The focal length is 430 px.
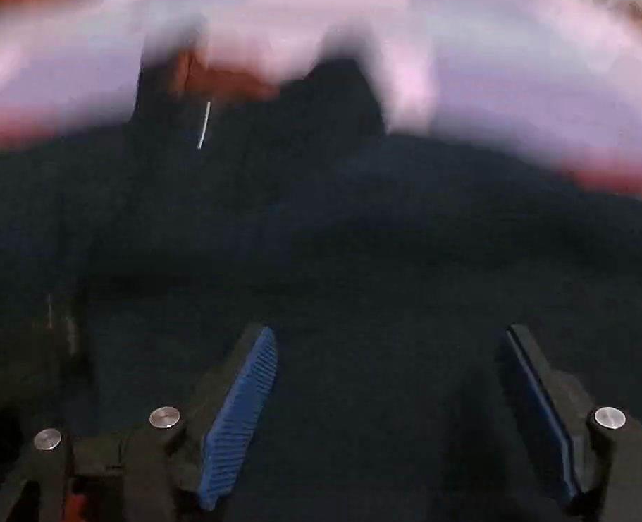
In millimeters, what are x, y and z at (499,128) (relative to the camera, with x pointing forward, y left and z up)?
(359, -162, 121)

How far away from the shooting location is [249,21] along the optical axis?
56.4 cm

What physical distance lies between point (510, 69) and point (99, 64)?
21.15 inches

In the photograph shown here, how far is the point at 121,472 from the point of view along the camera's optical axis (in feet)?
0.224

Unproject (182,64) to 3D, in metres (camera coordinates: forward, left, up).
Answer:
(0.327, 0.124, 0.161)

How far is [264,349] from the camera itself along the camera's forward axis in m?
0.112

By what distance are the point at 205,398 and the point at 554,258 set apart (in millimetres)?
157

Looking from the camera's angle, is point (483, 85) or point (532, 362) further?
point (483, 85)

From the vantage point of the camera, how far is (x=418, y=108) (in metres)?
0.379

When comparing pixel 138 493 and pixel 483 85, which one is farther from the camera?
pixel 483 85

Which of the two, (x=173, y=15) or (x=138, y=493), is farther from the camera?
(x=173, y=15)

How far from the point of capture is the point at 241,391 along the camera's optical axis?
9.4 cm

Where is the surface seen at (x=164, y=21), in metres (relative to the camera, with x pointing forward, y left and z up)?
(0.585, 0.268, 0.369)

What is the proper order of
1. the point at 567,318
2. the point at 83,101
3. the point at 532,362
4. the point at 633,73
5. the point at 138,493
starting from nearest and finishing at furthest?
the point at 138,493 → the point at 532,362 → the point at 567,318 → the point at 83,101 → the point at 633,73

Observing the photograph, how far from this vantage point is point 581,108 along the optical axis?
0.399m

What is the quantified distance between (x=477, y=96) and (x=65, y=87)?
493 mm

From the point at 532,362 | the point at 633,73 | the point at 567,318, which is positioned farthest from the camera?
the point at 633,73

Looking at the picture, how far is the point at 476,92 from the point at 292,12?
346mm

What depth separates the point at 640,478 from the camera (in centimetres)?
5.0

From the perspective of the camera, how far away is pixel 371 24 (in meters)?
0.552

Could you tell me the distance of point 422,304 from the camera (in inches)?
6.74

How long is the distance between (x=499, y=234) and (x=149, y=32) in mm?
609

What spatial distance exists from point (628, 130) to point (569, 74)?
0.140 metres
